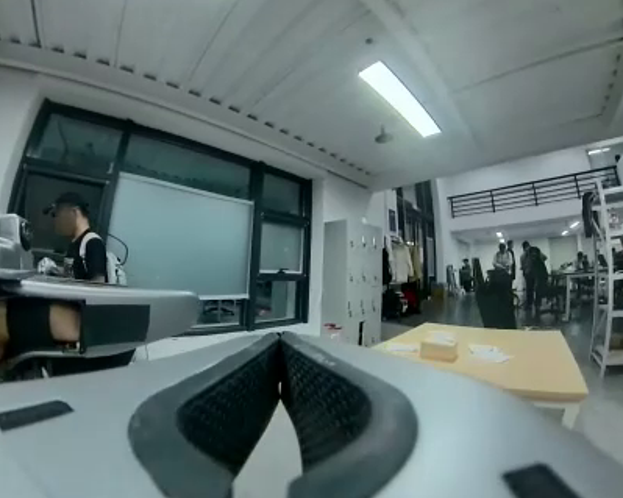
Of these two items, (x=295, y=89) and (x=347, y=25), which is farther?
(x=295, y=89)

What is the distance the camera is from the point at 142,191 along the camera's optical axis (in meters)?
1.973

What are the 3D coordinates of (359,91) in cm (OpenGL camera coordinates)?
(49.6, 147.9, -194.9)

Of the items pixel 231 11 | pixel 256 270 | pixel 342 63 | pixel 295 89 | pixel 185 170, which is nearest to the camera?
pixel 231 11

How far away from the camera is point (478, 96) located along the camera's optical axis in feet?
5.989

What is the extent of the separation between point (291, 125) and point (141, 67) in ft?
5.629

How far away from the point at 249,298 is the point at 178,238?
107.4 cm

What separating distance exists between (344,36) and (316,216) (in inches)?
90.89

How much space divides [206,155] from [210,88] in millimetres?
844

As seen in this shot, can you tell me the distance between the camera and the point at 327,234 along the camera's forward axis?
3196 millimetres

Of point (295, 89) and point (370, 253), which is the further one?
point (370, 253)

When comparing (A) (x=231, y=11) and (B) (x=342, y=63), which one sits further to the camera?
(B) (x=342, y=63)

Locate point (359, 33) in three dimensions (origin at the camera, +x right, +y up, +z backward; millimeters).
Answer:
(398, 1534, -1301)

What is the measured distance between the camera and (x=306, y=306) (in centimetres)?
337.1

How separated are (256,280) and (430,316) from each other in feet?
11.114

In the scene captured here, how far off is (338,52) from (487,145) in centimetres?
247.8

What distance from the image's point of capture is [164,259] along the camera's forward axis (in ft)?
7.071

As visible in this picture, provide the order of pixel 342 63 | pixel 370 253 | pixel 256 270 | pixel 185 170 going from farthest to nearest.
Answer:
pixel 370 253 > pixel 256 270 > pixel 185 170 > pixel 342 63

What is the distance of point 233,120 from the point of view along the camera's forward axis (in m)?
2.225

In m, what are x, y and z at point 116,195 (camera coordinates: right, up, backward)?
(-1.872, 0.471, -1.792)

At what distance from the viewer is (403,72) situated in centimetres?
166.7

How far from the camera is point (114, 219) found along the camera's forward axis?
1794 mm

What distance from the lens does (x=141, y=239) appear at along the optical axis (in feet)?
6.508
